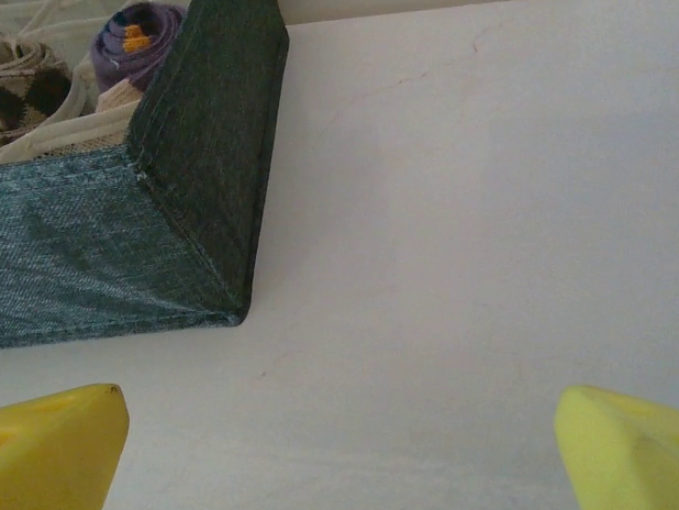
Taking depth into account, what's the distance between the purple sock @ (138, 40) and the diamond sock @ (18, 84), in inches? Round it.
Approx. 3 in.
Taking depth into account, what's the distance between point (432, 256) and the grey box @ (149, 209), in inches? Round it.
Approx. 5 in.
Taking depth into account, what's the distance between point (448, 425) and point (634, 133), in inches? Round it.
Approx. 8 in.
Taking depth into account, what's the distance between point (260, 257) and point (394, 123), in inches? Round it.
Approx. 5 in.
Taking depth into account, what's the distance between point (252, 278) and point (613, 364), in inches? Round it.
Approx. 6 in.
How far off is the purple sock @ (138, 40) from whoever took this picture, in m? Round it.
Approx. 0.18 m.
